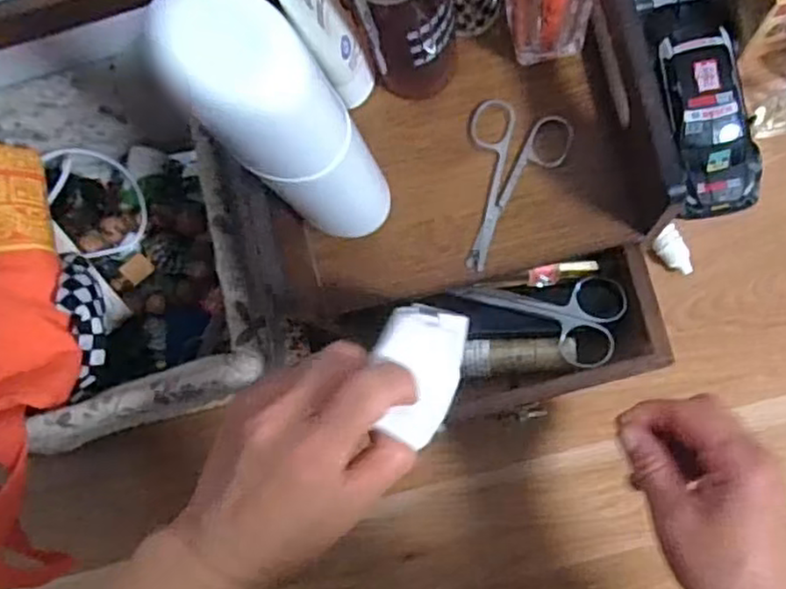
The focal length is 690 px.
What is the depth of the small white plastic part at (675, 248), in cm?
48.0
